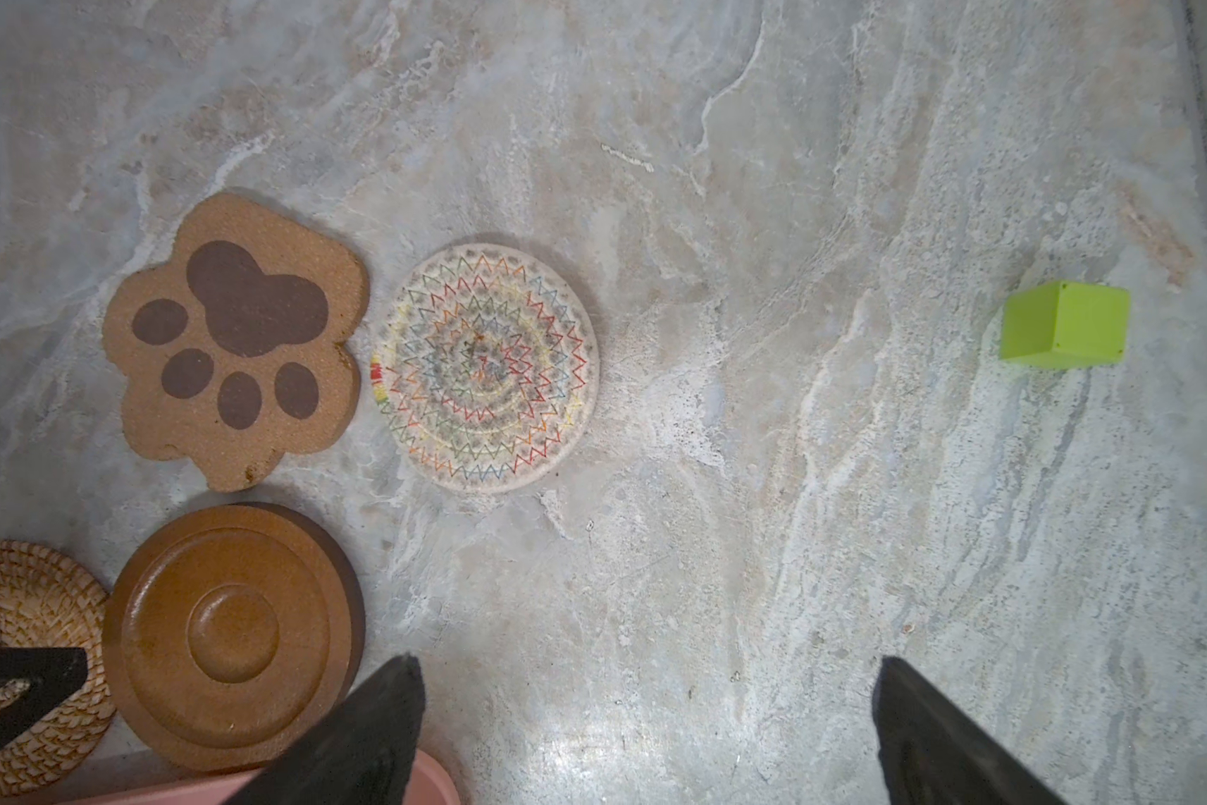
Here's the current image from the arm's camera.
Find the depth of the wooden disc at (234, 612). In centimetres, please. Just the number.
22.1

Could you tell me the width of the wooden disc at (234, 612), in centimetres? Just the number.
11.6

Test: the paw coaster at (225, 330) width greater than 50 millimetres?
Yes

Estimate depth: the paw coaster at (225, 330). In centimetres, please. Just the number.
22.4

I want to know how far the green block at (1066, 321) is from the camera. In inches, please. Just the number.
8.0

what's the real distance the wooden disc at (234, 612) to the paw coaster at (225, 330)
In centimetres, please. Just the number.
12.3

